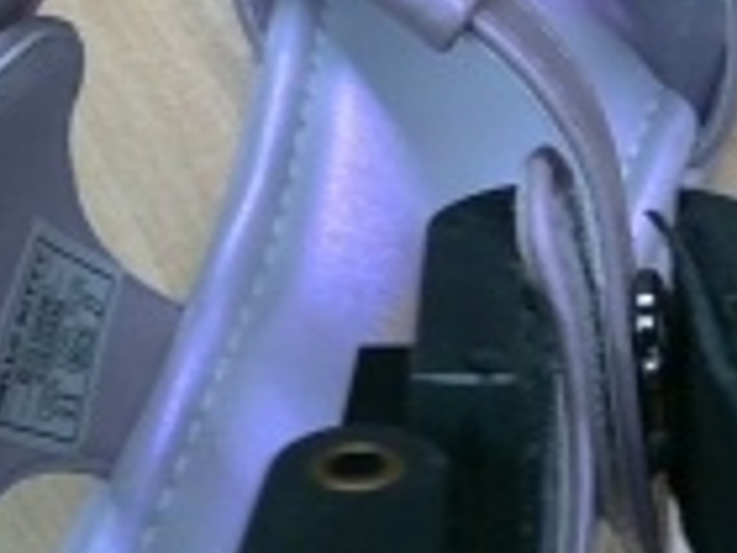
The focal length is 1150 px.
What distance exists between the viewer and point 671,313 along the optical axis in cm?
8.9

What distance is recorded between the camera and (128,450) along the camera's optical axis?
0.123 metres

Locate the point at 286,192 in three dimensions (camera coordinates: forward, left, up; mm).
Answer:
(126, 8, 9)

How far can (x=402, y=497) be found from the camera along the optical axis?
6.8 centimetres

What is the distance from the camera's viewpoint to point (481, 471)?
2.96 inches

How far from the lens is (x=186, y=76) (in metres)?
0.167

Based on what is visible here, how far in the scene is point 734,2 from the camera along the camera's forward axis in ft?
0.399

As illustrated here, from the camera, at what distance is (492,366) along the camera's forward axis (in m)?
0.076

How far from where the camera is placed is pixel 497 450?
75 millimetres

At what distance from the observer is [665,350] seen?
0.089m

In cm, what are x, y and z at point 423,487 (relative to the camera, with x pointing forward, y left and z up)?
(6.9, -0.4, -1.2)
